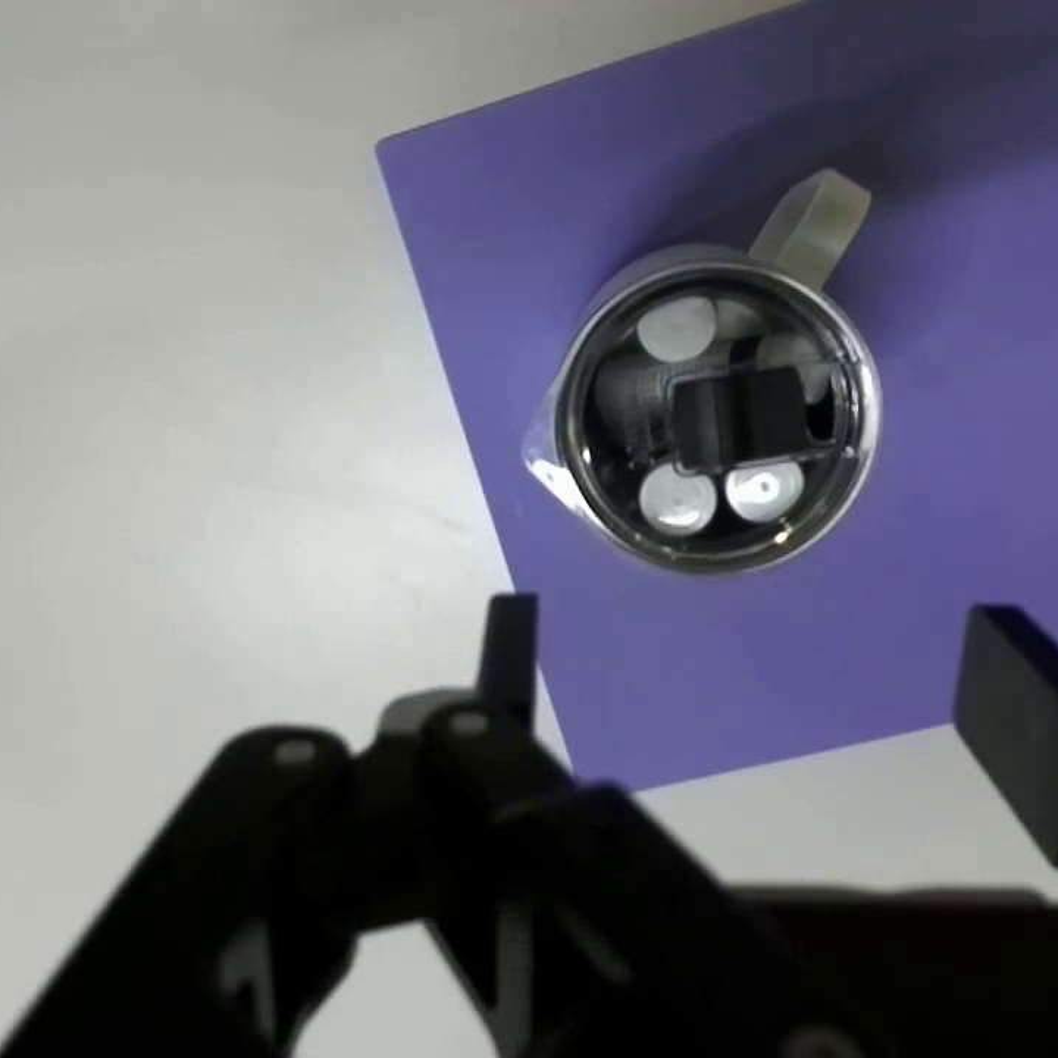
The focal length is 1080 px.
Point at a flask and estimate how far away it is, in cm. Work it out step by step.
Pixel: (679, 498)
Endpoints: (644, 560), (836, 172)
Apparent span = √((836 - 644)² + (560 - 172)²) = 433 px
Actual span ≈ 12.2 cm
Depth = focal length · actual span / apparent span = 1080 · 12.2 / 433 = 30.4 cm
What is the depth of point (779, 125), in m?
0.353
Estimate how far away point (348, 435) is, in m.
0.395
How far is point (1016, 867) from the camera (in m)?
0.436
